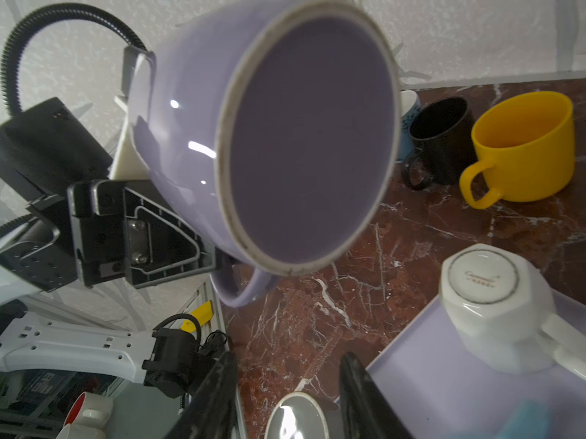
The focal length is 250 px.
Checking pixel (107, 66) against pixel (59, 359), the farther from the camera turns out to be pixel (107, 66).
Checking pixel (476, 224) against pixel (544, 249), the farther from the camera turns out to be pixel (476, 224).
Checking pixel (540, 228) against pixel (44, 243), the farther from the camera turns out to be pixel (540, 228).
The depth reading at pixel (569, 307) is two hundred forty-two millimetres.
